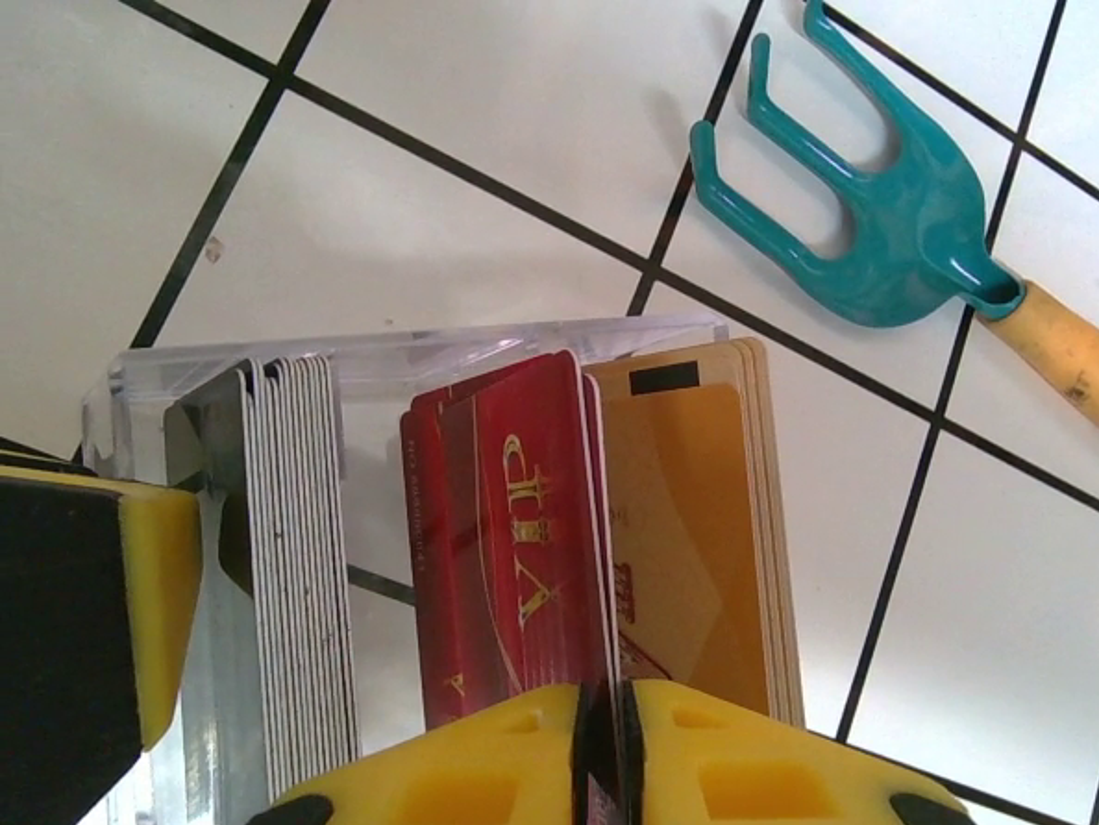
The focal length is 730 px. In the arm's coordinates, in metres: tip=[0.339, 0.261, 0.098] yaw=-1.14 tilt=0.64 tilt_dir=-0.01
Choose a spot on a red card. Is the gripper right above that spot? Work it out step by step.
Red card: at (518, 555)
Spot straight below the gripper: (607, 721)
Offset right in the picture ≈ -0.009 m
Offset up in the picture ≈ 0.021 m
Picture right, in the arm's axes = (cos(yaw), sin(yaw)) = (cos(-1.14), sin(-1.14)) = (0.418, -0.909)
Picture up, in the arm's axes = (-sin(yaw), cos(yaw)) = (0.909, 0.418)
Move = offset right × picture right + offset up × picture up = -0.009 × (0.418, -0.909) + 0.021 × (0.909, 0.418) = (0.015, 0.017) m
Goal = tip + move = (0.339, 0.261) + (0.015, 0.017) = (0.354, 0.278) m
Distance to move = √(0.015² + 0.017²) = 0.023 m
Lined up (within 0.02 m)? 0.023 ≥ 0.02, so no
